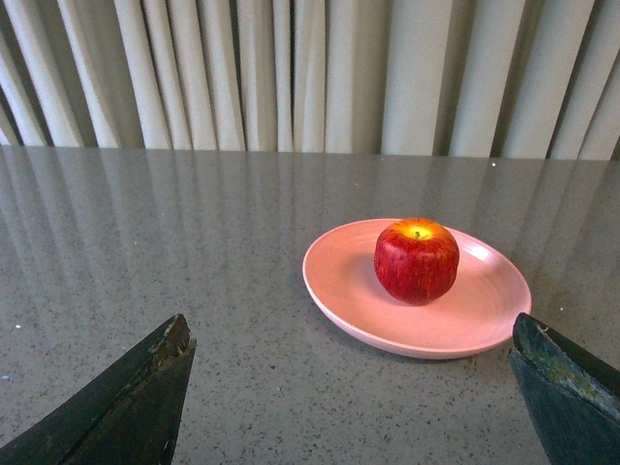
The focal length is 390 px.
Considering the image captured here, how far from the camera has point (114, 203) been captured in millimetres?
522

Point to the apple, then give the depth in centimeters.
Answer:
(417, 260), 30.2 centimeters

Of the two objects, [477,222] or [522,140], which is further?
[522,140]

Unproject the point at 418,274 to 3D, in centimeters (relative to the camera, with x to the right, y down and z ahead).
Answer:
(8.5, 2.9, 30.5)

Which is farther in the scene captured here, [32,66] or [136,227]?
[32,66]

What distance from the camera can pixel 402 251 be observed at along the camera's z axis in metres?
0.306

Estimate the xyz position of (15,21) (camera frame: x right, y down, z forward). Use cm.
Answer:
(-46.4, -34.1, 60.7)

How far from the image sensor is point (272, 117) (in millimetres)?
697

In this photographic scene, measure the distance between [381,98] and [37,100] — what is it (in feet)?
2.062

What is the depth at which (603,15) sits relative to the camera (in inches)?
23.54

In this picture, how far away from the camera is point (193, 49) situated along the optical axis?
629 millimetres

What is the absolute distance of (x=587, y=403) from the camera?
0.075 metres

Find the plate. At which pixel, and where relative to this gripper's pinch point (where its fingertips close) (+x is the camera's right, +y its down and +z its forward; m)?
(339, 292), offset (0.018, 0.027, 0.248)

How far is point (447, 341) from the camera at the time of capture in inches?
11.79

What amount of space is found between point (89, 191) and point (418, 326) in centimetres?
50.0

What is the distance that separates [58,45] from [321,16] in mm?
445

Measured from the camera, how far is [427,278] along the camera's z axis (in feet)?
1.006

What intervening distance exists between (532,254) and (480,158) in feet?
1.127
